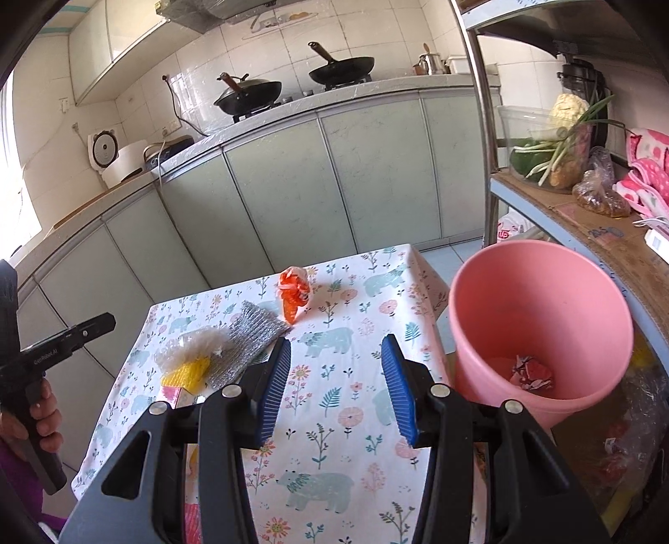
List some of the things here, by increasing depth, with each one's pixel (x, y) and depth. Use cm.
1. yellow plastic packaging: [189, 376], 26.2 cm
2. clear plastic bag: [189, 347], 26.5 cm
3. crumpled red wrapper: [528, 373], 29.3 cm
4. orange plastic wrapper: [294, 287], 31.5 cm
5. black frying pan: [335, 73], 84.0 cm
6. black frying pan: [242, 98], 85.6 cm

